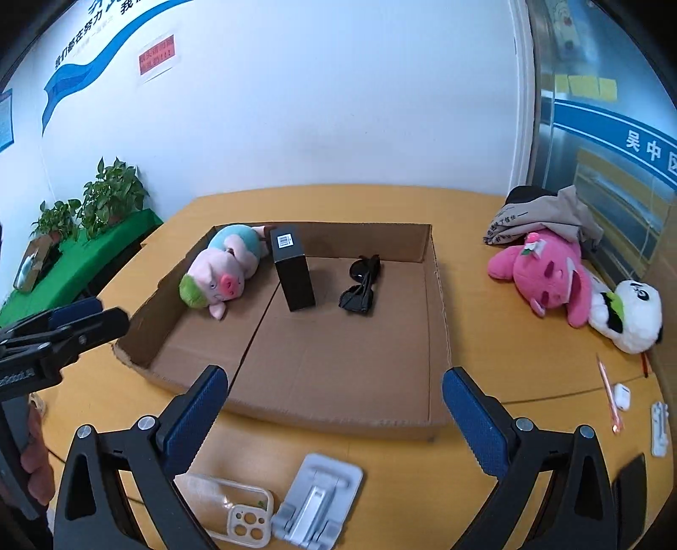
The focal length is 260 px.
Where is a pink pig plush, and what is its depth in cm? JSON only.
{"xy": [220, 270], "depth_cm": 37.8}
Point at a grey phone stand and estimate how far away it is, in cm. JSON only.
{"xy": [317, 504], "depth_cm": 18.5}
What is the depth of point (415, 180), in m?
0.828
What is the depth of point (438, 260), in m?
0.495
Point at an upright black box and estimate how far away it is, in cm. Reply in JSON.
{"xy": [292, 268], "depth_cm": 35.6}
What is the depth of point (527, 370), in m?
0.282
